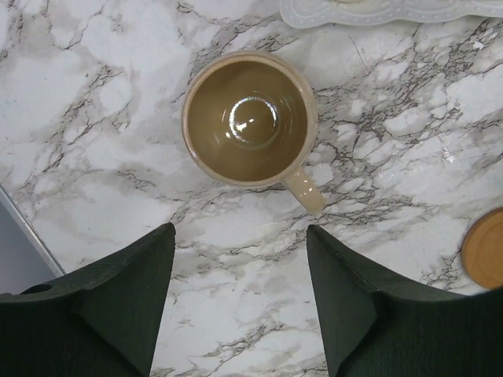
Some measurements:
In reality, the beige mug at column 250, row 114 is 87mm wide.
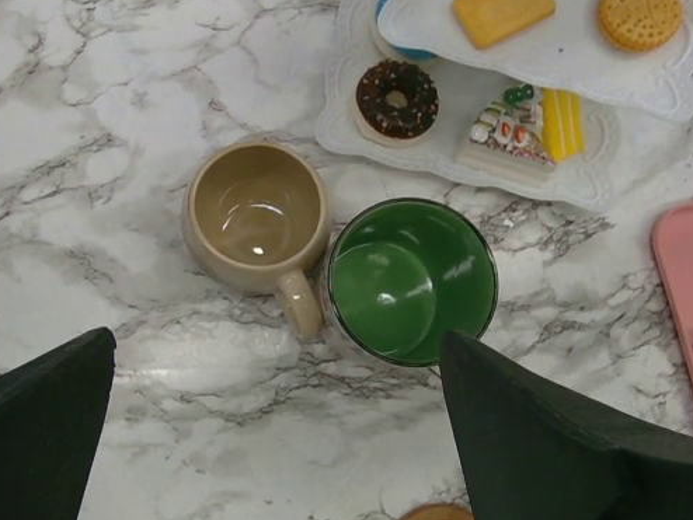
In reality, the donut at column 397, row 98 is 66mm wide.
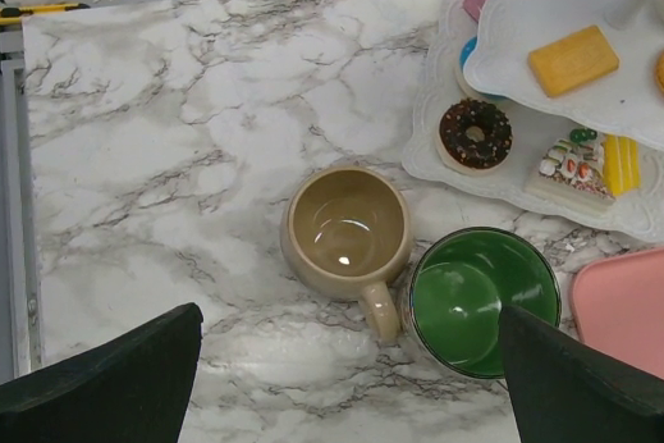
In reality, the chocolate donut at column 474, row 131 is 64mm wide.
